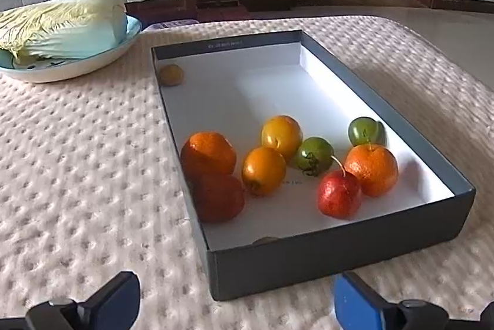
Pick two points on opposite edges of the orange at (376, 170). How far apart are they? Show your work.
Real span ≈ 3.8 cm
Endpoints: (356, 145), (390, 188)
Span in pixels = √((390 - 356)² + (188 - 145)²) = 55 px
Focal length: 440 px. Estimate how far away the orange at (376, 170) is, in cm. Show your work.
Distance from the camera = focal length · real span / span in pixels = 440 · 3.8 / 55 = 30.4 cm
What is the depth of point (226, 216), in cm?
28.1
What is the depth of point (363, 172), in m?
0.295
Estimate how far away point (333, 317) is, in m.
0.228
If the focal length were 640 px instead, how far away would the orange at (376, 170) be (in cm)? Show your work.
Distance from the camera = focal length · real span / span in pixels = 640 · 3.8 / 55 = 44.2 cm
